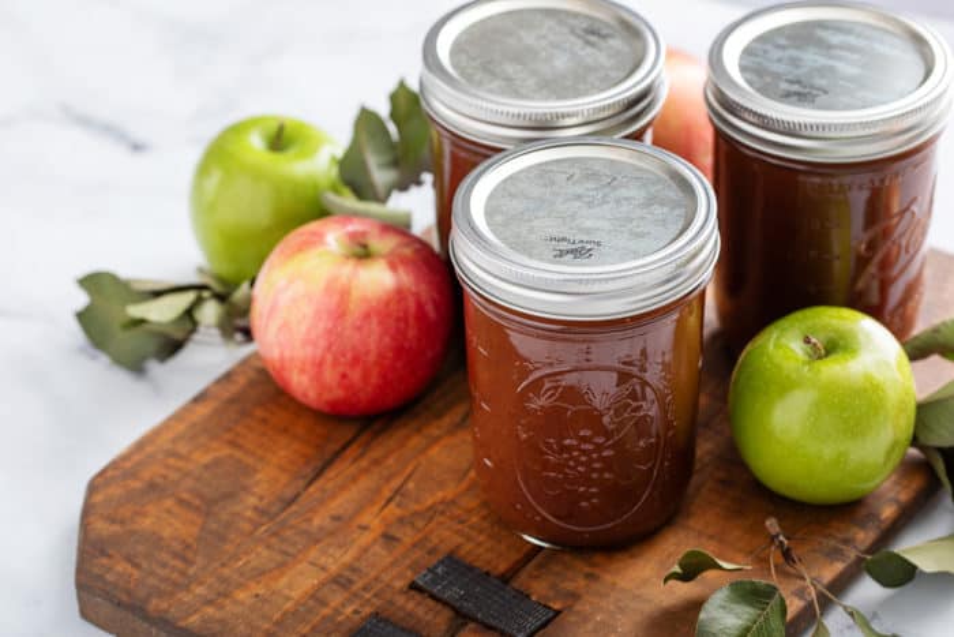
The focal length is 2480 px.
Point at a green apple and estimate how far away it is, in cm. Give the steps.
Position in the image: (822, 405)
Opposite edges: (808, 502), (838, 307)
Span in pixels = sqrt((838 - 808)**2 + (502 - 307)**2) = 197 px
Real span ~ 6.0 cm
Distance from the camera = focal length * real span / span in pixels = 2480 * 6.0 / 197 = 75.5 cm
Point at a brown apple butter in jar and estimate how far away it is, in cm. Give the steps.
Position in the image: (585, 334)
Opposite edges: (581, 543), (585, 138)
Span in pixels = sqrt((585 - 581)**2 + (543 - 138)**2) = 405 px
Real span ~ 12.0 cm
Distance from the camera = focal length * real span / span in pixels = 2480 * 12.0 / 405 = 73.5 cm
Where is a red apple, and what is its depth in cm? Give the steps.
Position in the image: (352, 315)
Opposite edges: (252, 296), (449, 333)
Span in pixels = sqrt((449 - 252)**2 + (333 - 296)**2) = 200 px
Real span ~ 6.6 cm
Distance from the camera = focal length * real span / span in pixels = 2480 * 6.6 / 200 = 81.8 cm
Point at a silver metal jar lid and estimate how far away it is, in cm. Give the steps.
Position in the image: (583, 228)
Opposite edges: (453, 231), (717, 228)
Span in pixels = sqrt((717 - 453)**2 + (231 - 228)**2) = 264 px
Real span ~ 7.8 cm
Distance from the camera = focal length * real span / span in pixels = 2480 * 7.8 / 264 = 73.3 cm
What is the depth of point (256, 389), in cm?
85.1
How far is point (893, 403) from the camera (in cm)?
75.3
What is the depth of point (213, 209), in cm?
88.4
